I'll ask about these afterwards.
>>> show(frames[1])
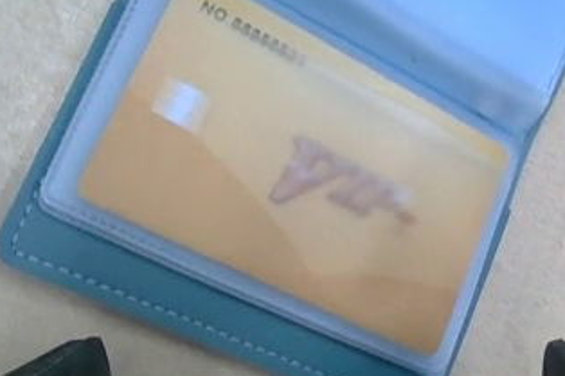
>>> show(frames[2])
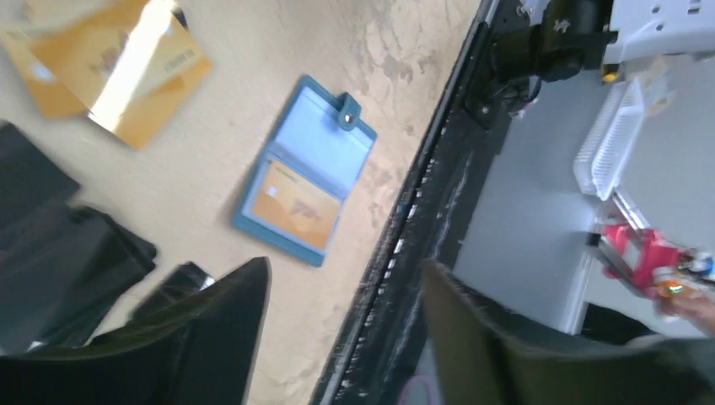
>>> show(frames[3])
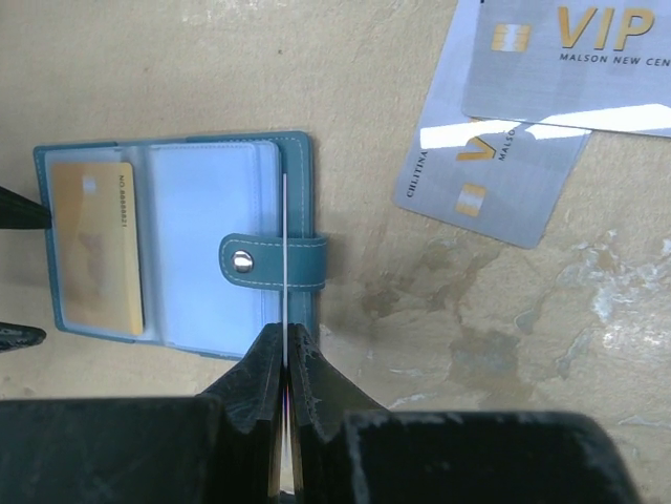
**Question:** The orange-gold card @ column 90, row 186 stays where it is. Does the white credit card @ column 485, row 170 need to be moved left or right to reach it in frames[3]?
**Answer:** left

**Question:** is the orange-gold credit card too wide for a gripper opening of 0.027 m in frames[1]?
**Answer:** yes

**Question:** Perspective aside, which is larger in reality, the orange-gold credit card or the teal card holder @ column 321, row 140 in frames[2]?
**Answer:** teal card holder

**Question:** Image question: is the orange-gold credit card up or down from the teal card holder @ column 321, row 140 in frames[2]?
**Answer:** down

